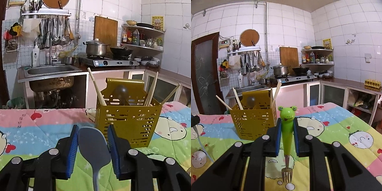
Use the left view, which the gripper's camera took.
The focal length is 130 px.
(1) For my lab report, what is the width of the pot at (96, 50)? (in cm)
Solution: Width-wise, the pot at (96, 50) comes in at 24.2 centimetres.
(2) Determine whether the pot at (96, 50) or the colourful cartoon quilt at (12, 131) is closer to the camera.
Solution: When the pot at (96, 50) and the colourful cartoon quilt at (12, 131) are compared by distance to the camera, the closer is the colourful cartoon quilt.
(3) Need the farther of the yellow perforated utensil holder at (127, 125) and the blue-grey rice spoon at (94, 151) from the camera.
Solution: Given the yellow perforated utensil holder at (127, 125) and the blue-grey rice spoon at (94, 151), the farther one from the lens is the yellow perforated utensil holder.
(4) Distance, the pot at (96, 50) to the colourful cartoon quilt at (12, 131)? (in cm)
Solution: The distance separating the pot at (96, 50) and the colourful cartoon quilt at (12, 131) is roughly 121.9 centimetres.
